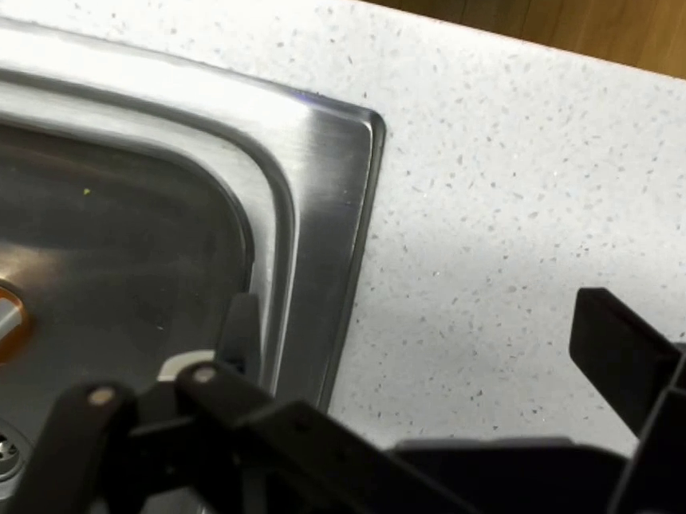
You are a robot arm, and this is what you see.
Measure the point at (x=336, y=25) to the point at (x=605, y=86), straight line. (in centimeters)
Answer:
13.4 centimeters
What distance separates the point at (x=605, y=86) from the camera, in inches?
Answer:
11.6 inches
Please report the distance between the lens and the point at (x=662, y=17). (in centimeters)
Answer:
114.6 centimeters
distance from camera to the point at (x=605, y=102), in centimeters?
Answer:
29.4 centimeters
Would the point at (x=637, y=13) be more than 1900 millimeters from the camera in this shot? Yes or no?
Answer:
no
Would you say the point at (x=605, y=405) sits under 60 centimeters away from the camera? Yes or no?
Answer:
yes
